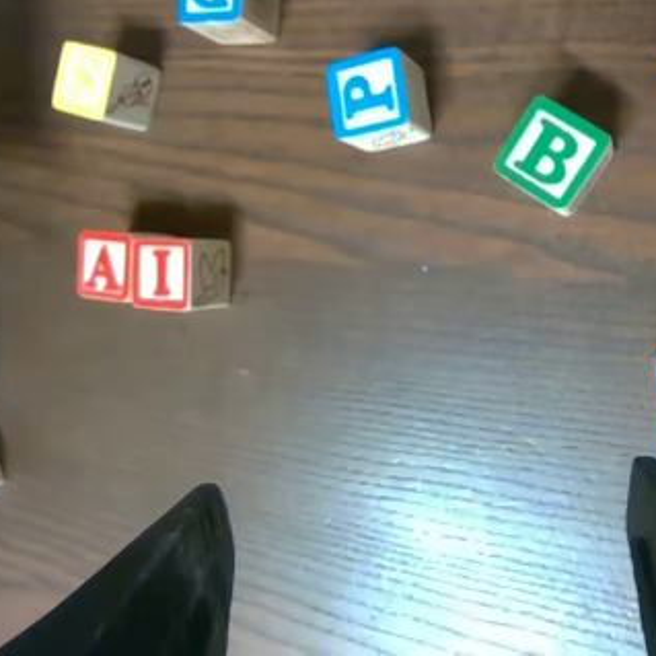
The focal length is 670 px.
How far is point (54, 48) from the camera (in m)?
0.33
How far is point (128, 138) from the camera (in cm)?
31.8
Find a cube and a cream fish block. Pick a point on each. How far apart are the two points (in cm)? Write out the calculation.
Cube: at (229, 5), depth ≈ 26.4 cm
Cream fish block: at (105, 91), depth ≈ 28.5 cm
Offset in the image plane ≈ 6.5 cm
Depth offset = 28.5 - 26.4 = 2.1 cm
Total distance = √(offset in the image plane² + depth offset²) = √(6.5² + 2.1²) = 6.8 cm
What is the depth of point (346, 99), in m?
0.25
